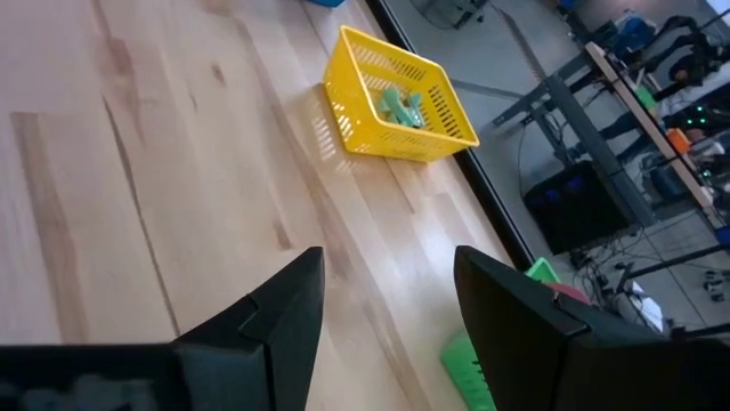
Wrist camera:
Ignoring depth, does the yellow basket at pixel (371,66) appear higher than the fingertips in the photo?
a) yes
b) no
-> a
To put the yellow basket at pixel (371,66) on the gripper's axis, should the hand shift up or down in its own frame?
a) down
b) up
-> b
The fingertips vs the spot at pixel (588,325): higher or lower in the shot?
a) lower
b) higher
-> b
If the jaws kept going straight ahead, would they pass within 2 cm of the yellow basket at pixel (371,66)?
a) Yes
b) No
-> b
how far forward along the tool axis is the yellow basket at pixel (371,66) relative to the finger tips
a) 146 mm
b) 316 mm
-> b
